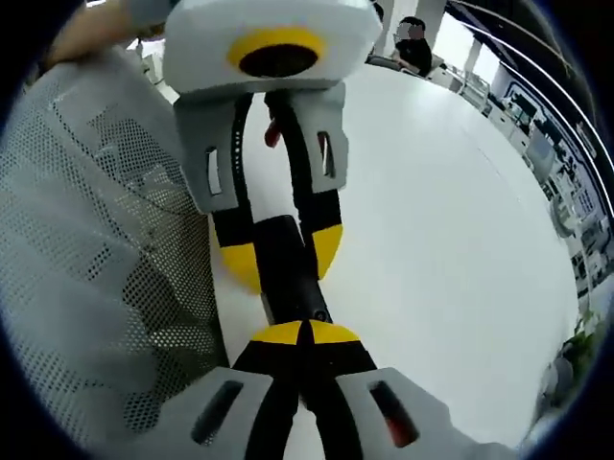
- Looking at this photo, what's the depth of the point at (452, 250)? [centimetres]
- approx. 18 centimetres
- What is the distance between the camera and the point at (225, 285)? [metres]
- approx. 0.15 metres
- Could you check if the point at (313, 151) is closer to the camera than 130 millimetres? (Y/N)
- Y
